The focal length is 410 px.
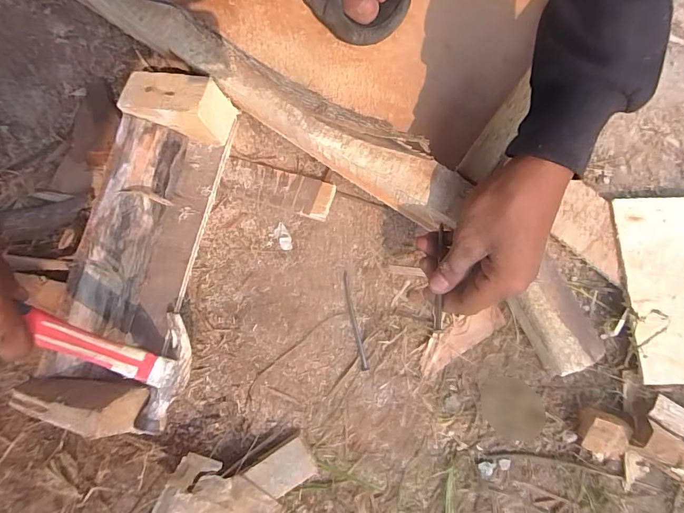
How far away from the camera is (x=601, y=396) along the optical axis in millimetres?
395

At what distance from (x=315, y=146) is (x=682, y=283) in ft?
1.247

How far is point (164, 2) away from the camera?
387mm

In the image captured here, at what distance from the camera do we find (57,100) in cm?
46.9

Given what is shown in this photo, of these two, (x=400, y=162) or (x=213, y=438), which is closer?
(x=400, y=162)

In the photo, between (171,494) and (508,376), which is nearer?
(171,494)

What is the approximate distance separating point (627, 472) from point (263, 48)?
1.802ft

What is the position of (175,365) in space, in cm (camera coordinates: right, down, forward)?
(-14.9, 9.7, 36.8)

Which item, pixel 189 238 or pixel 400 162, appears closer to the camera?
pixel 400 162

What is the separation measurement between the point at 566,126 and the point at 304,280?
0.261 m

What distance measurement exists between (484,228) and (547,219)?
0.045m

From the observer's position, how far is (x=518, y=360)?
41.4 centimetres

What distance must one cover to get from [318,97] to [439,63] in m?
0.146

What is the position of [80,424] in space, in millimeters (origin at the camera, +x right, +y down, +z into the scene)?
(-202, 130, 318)

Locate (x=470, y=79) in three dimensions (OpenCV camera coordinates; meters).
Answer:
(0.135, -0.186, 0.432)

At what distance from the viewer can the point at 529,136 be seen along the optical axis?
0.287m

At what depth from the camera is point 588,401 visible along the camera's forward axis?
39.5cm

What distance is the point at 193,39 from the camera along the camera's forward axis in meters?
0.380

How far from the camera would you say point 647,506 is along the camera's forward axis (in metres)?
0.378

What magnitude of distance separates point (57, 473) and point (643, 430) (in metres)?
0.519

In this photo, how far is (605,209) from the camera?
0.424m
